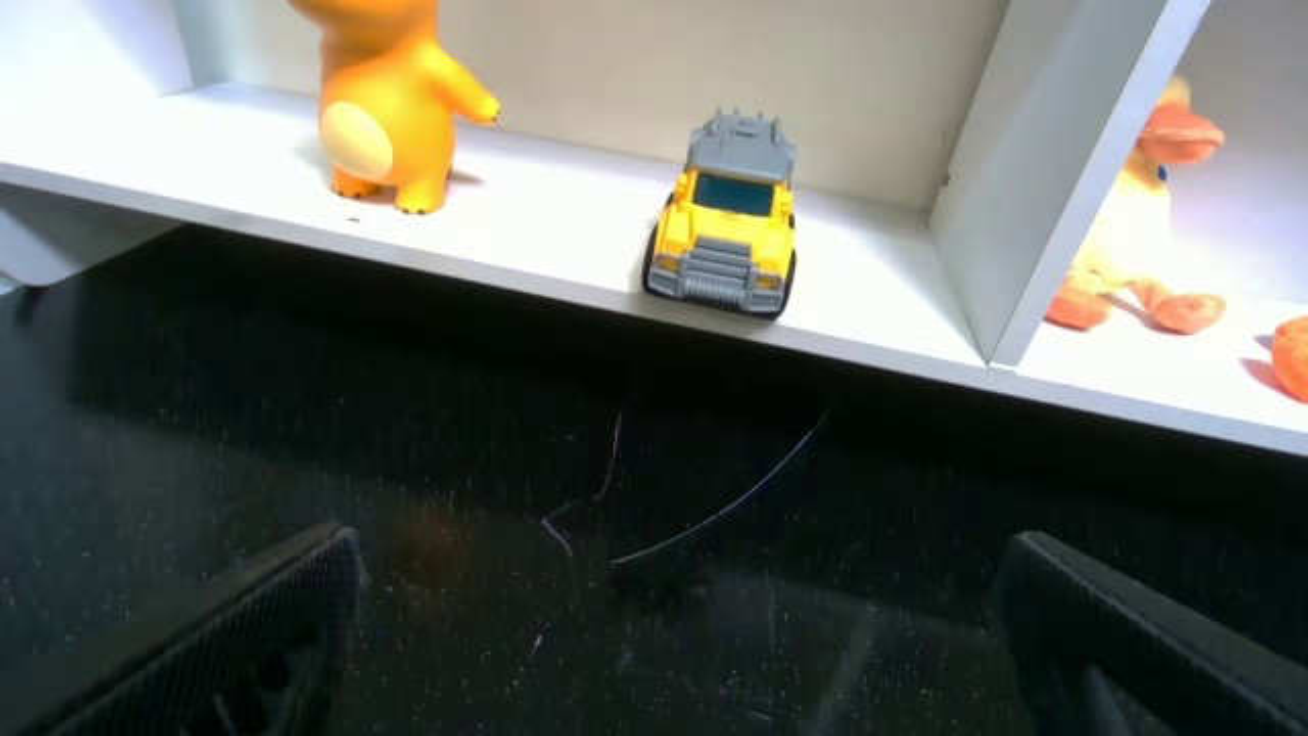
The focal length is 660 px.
Set the gripper width for the yellow toy truck near (720, 254): how wide is it? I need it in centimetres. Leave out the unit.
=> 5.2
Could you work out the distance between the orange plush near (397, 84) and the yellow toy truck near (720, 254)? I need it in centimetres. Leave out the unit.
=> 17.3
Let me know the depth of the orange plush near (397, 84). I need it in centimetres. Leave out the unit.
=> 30.5
Give the depth of the yellow toy truck near (720, 254) relative to the camera. I need it in centimetres. Leave out the unit.
=> 26.2
